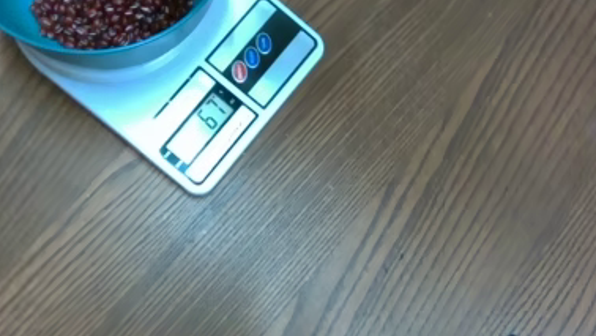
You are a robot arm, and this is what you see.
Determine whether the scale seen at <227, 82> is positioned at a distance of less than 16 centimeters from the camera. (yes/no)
No
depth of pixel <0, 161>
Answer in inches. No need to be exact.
I'd say 14 inches.
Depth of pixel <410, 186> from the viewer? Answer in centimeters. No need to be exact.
The camera is 39 centimeters from pixel <410, 186>.
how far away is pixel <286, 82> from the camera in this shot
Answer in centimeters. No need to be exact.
38 centimeters or so.
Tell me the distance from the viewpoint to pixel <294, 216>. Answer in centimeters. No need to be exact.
Roughly 37 centimeters.
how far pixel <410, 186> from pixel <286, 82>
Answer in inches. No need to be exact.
Close to 5 inches.
